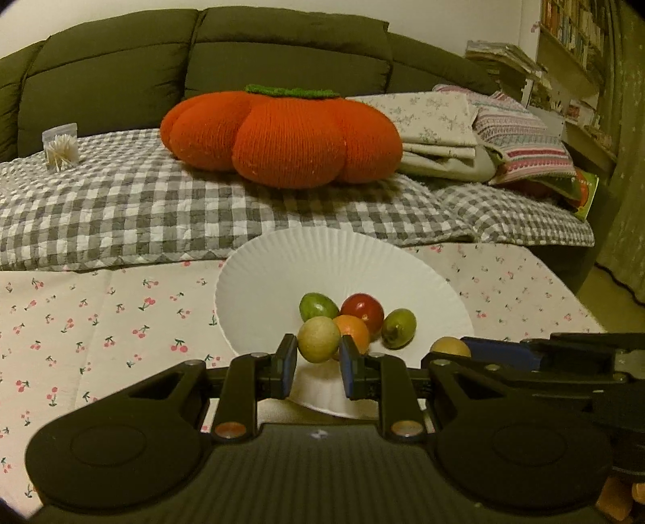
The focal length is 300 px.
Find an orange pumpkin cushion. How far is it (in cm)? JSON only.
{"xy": [290, 142], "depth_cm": 29.2}
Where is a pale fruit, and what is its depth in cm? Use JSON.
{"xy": [319, 335], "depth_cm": 14.9}
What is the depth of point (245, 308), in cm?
21.3
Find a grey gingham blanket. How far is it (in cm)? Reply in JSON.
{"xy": [131, 204], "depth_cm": 27.9}
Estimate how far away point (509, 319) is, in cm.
29.1
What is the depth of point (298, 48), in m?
0.658
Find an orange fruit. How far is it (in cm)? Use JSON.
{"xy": [352, 326], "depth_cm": 20.9}
